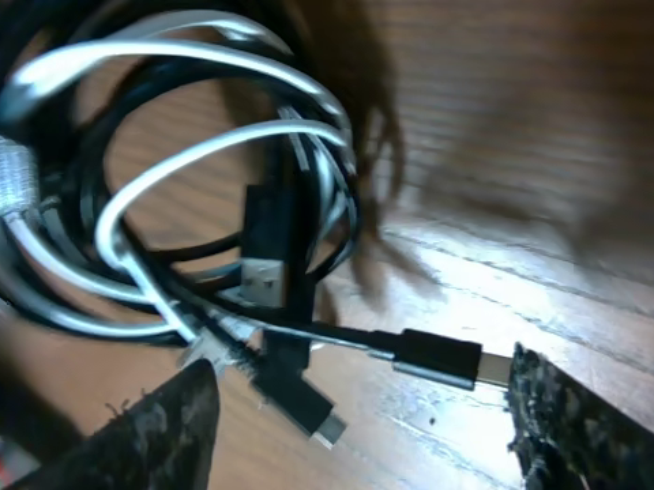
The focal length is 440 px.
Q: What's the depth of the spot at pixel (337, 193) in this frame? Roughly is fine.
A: Measured from the camera, the spot at pixel (337, 193) is 0.13 meters away.
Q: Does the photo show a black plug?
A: Yes.
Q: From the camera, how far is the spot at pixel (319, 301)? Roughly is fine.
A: In camera coordinates, the spot at pixel (319, 301) has a depth of 0.16 meters.
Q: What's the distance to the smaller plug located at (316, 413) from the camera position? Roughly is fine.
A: Measured from the camera, the smaller plug located at (316, 413) is 0.11 meters away.
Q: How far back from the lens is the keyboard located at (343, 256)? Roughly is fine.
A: The camera can't see the keyboard from here.
